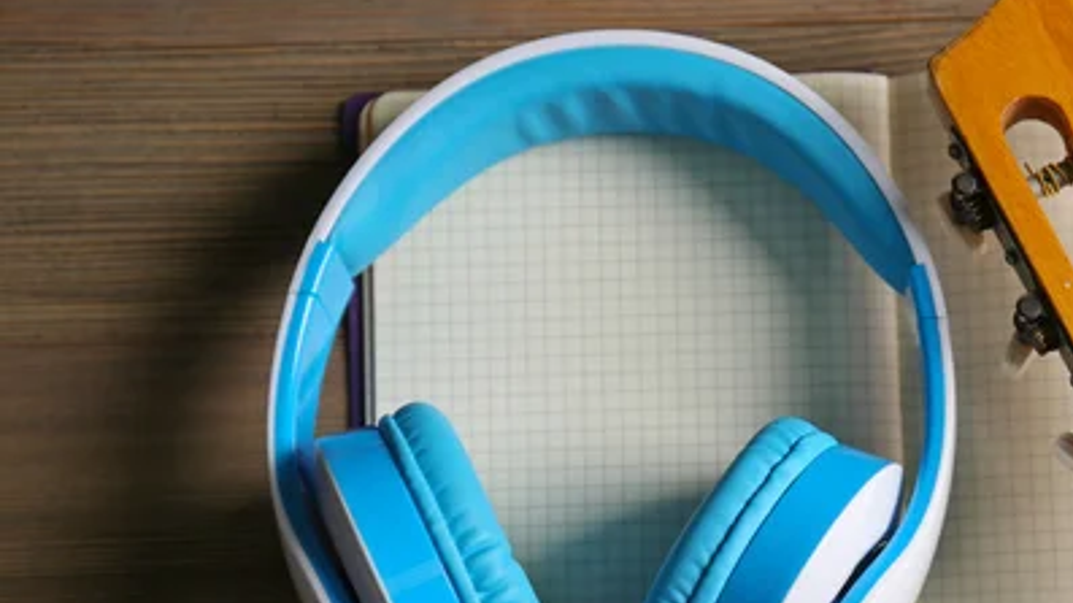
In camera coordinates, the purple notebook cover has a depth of 64.7 centimeters.
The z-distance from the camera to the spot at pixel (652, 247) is 65.2 centimeters.
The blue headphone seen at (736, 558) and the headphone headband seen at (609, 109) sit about 13.6 centimeters from each other.
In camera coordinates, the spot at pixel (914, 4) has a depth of 66.6 centimeters.
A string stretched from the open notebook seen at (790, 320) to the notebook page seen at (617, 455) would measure 5.9 centimeters.
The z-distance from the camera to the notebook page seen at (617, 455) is 64.5 centimeters.
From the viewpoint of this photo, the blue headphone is 57.1 centimeters away.
